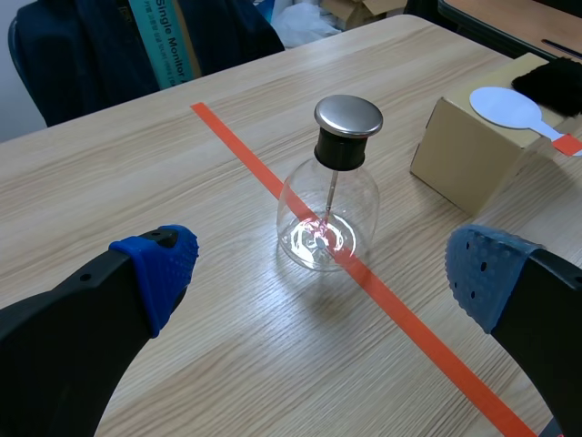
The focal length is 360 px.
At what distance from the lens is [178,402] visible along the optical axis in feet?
0.901

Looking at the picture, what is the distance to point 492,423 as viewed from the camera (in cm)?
27.1

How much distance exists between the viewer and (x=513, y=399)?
0.928 feet

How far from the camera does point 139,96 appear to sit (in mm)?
546

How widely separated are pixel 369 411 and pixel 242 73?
0.508 meters

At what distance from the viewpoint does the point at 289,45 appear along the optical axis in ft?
6.990

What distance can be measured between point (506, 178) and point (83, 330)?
1.246ft

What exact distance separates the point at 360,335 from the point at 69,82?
54.0 cm

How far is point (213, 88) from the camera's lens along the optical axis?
542 millimetres

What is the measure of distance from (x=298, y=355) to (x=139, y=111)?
1.322ft

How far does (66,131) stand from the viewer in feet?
1.538

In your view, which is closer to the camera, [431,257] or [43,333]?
[43,333]

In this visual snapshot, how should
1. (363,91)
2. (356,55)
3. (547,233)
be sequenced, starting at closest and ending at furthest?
(547,233), (363,91), (356,55)

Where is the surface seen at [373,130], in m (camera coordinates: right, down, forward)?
(0.054, -0.065, 0.243)

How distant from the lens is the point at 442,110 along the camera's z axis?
0.364 metres

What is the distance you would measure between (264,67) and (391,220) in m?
0.355

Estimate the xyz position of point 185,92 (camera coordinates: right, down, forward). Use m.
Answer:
(-0.163, -0.200, 0.532)

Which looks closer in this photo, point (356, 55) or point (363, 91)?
point (363, 91)

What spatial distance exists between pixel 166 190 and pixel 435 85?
446mm

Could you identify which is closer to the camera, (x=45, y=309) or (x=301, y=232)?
(x=45, y=309)

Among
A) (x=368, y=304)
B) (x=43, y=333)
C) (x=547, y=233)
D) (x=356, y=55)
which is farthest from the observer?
(x=356, y=55)

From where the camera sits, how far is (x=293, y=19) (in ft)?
6.978

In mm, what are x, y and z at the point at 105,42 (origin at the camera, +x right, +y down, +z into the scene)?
(-266, -259, 498)
